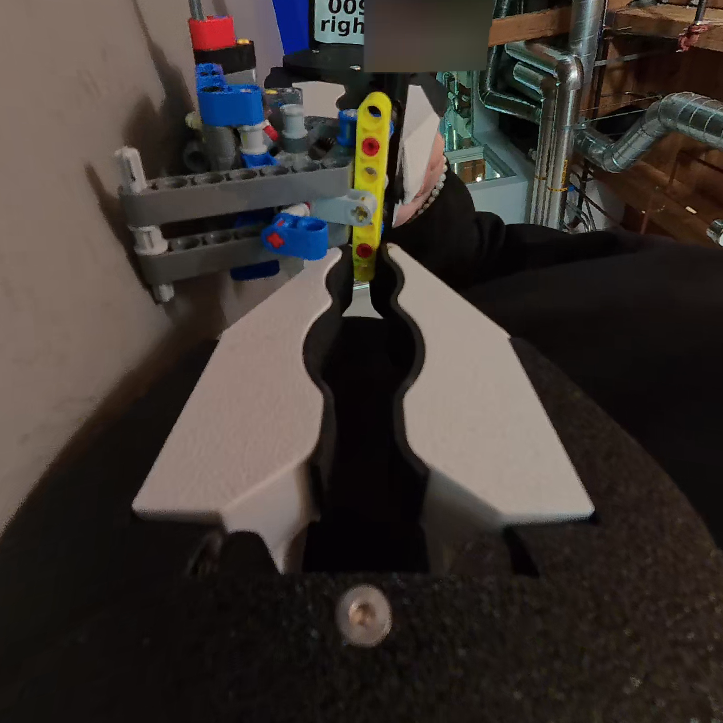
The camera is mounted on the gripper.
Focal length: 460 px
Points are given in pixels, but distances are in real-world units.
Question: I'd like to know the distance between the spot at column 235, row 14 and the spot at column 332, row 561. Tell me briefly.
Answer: ~33.8 centimeters

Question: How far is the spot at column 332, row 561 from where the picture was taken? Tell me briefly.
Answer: Around 23.5 centimeters.

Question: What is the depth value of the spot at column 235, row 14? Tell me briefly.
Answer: 28.1 centimeters or so.

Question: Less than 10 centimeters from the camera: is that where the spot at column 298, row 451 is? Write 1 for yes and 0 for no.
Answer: 1

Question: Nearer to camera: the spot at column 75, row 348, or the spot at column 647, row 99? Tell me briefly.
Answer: The spot at column 75, row 348 is nearer the lens.

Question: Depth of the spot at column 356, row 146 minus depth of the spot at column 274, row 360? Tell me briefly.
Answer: The gap is 2.4 centimeters.

